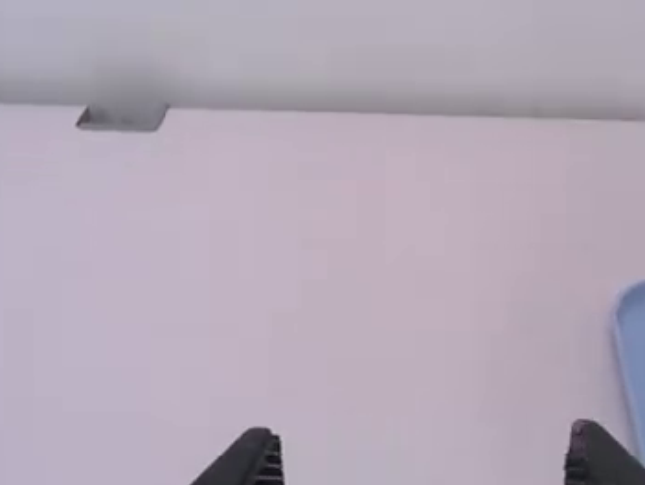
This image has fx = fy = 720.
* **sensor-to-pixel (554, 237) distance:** 46 cm
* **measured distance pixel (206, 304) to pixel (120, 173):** 15 cm
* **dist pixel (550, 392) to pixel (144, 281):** 25 cm
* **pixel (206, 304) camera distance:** 44 cm
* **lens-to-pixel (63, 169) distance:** 54 cm
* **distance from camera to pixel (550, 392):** 37 cm
